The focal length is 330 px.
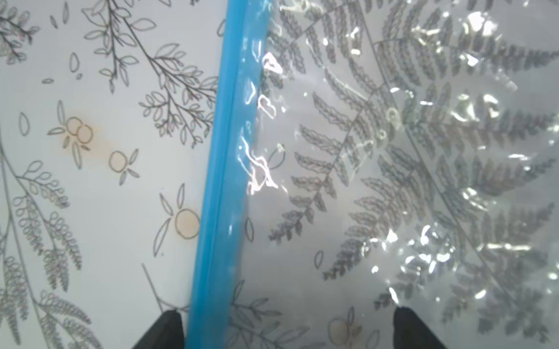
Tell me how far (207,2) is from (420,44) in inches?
2.65

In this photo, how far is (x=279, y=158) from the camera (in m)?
0.104

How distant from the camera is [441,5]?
97 millimetres

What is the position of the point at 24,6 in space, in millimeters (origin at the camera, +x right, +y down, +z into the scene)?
(-82, -51, 102)

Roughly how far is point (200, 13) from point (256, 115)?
0.035m

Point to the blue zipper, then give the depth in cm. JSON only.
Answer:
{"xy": [229, 127], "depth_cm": 10.4}

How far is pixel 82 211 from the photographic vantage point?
110mm

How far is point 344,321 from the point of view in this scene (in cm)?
10.9

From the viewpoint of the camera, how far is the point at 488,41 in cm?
9.8

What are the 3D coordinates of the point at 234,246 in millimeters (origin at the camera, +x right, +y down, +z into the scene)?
(-14, 21, 108)

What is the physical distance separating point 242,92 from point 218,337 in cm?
7.3

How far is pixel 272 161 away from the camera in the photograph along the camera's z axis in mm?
105

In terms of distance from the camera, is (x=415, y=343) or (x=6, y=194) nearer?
(x=415, y=343)

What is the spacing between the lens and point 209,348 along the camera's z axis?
11.1 cm

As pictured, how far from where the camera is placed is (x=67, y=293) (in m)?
0.113

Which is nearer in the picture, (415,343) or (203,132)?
(415,343)

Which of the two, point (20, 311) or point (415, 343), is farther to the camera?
point (20, 311)

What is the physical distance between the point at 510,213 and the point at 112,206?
12.6cm
